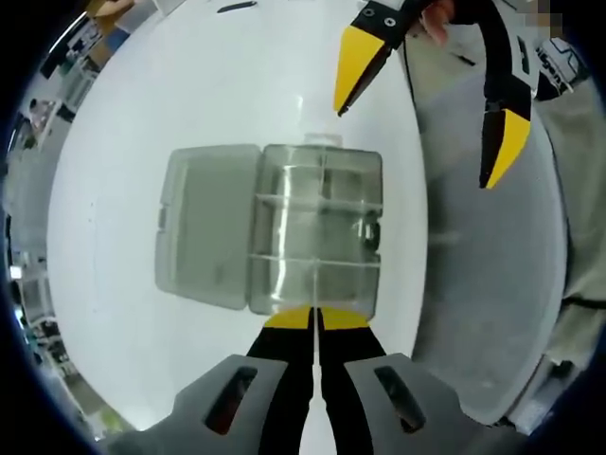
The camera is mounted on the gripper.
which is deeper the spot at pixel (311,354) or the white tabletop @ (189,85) The white tabletop @ (189,85) is further away.
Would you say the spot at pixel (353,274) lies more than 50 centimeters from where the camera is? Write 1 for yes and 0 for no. 0
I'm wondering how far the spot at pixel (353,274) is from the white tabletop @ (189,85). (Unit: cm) About 40.1 centimeters.
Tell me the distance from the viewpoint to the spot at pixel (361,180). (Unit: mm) It's 228 millimeters away.
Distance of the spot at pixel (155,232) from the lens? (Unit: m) Maybe 0.219 meters.
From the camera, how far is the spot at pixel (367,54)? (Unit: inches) The camera is 2.7 inches from the spot at pixel (367,54).
